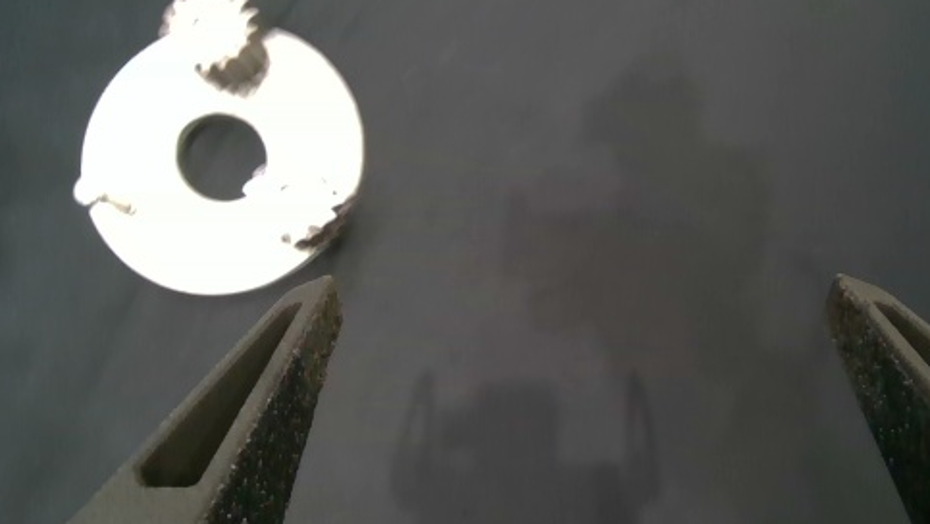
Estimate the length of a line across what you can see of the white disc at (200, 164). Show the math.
True span ~ 14.1 cm
Opposite edges: (82, 171), (362, 155)
Apparent span = sqrt((362 - 82)**2 + (171 - 155)**2) = 280 px
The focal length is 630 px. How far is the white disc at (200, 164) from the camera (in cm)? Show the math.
Depth = focal length * true span / apparent span = 630 * 14.1 / 280 = 31.7 cm
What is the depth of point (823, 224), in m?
0.326
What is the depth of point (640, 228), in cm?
32.4
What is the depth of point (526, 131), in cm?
32.6
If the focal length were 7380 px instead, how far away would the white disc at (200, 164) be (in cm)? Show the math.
Depth = focal length * true span / apparent span = 7380 * 14.1 / 280 = 371.6 cm
